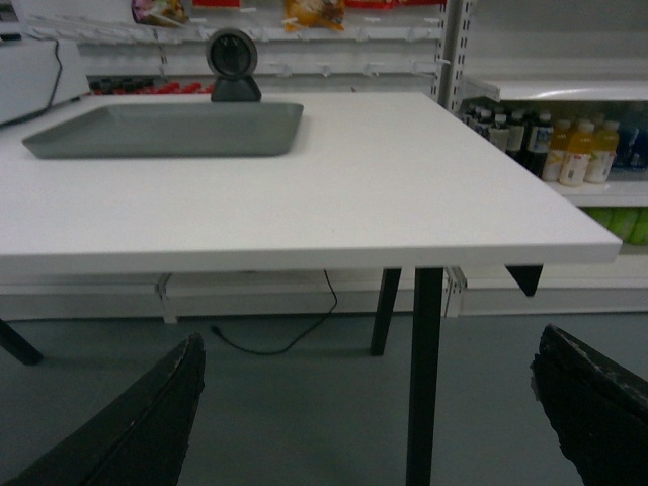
farther one between pixel column 73, row 95 and the checkout located at column 405, row 193:
pixel column 73, row 95
measured distance the checkout located at column 405, row 193 to pixel column 421, row 315:
0.252m
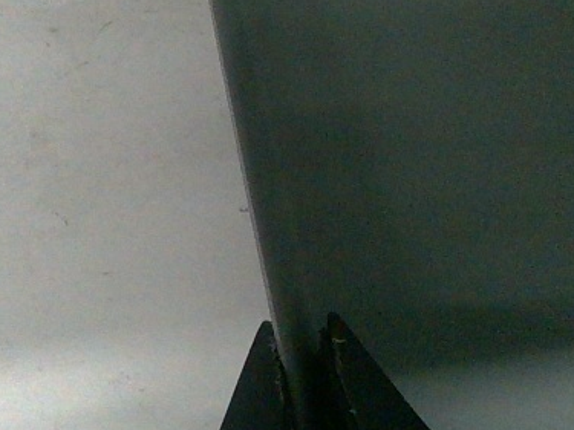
farther one between pixel column 6, row 130 and pixel column 496, row 136:
pixel column 6, row 130
measured distance the tray located at column 476, row 129 to pixel column 374, row 181:
0.026m
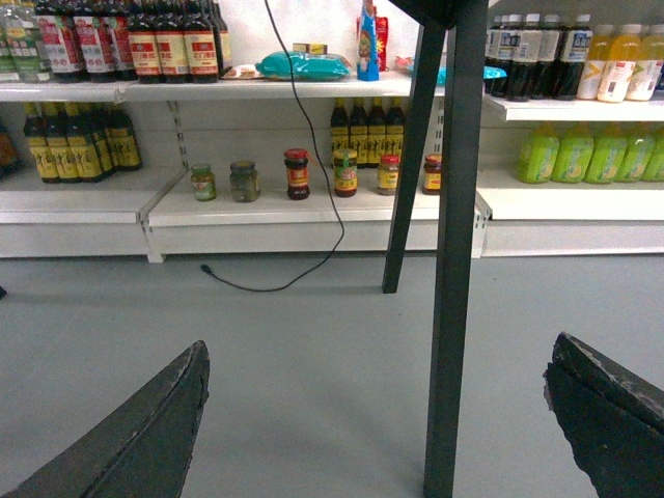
farther one between the black checkout leg located at column 451, row 258 and pixel column 249, row 176:
pixel column 249, row 176
measured distance the black checkout leg located at column 451, row 258 to pixel column 115, row 452:
0.505m
